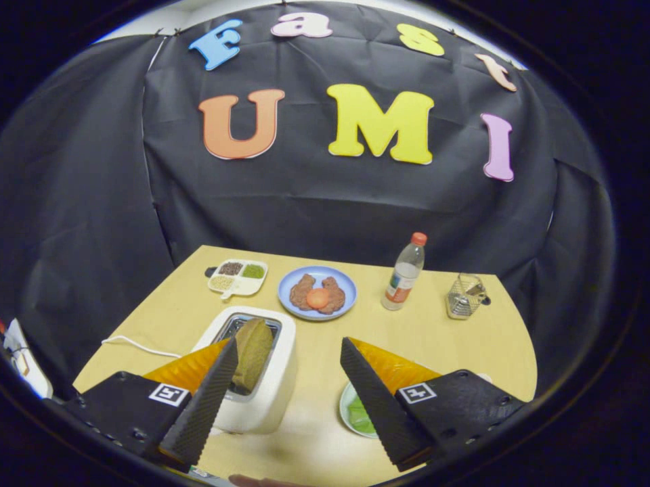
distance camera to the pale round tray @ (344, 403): 10.7in
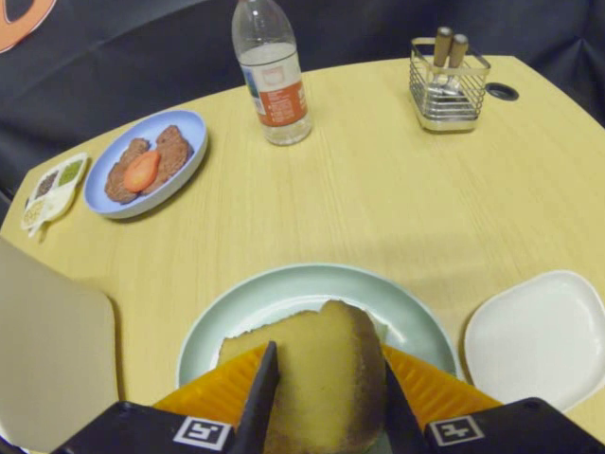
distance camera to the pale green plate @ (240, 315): 9.3in
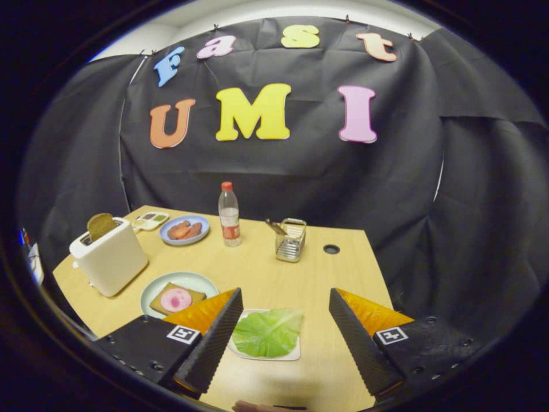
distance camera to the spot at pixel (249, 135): 30.1in
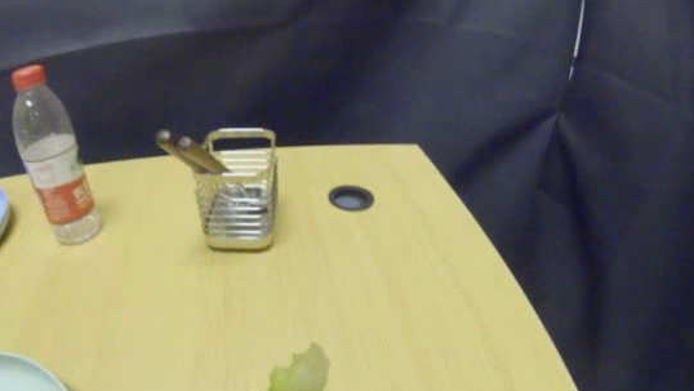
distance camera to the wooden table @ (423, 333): 13.3in
